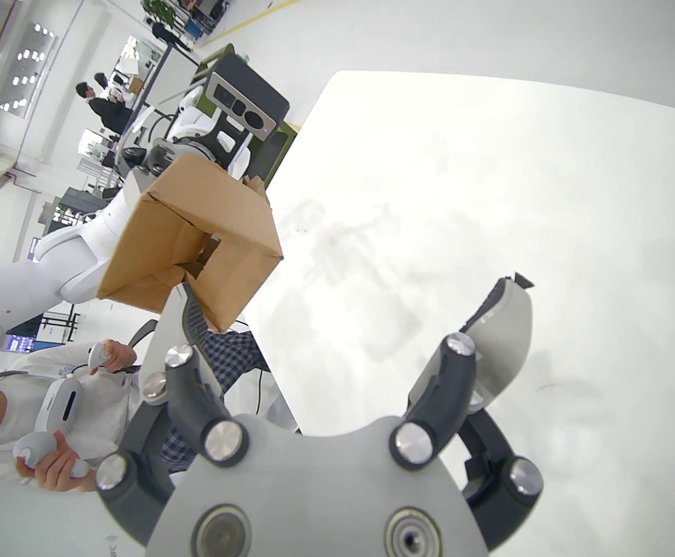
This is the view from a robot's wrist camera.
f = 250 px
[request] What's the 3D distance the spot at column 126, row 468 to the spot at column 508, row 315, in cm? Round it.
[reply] about 12 centimeters
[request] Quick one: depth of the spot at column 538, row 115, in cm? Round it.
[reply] about 28 centimeters
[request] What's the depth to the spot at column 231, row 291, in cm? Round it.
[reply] about 17 centimeters
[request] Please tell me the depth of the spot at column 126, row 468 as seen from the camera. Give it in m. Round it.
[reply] about 0.06 meters
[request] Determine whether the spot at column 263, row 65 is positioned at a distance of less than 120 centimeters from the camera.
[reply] no
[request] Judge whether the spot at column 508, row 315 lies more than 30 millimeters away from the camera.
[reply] yes
